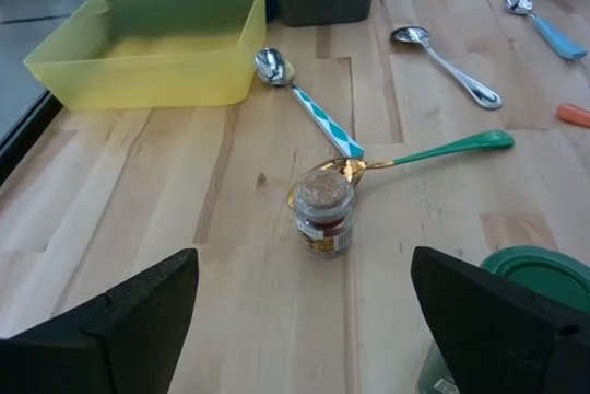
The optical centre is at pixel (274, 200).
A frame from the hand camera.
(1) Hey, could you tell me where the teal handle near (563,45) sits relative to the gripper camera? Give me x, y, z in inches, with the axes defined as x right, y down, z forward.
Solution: (11.8, -6.3, 14.3)
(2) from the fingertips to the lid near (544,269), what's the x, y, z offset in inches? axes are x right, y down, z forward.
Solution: (3.3, 0.2, 0.5)
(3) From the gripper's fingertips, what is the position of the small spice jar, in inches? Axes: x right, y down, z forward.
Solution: (0.9, -1.0, 4.4)
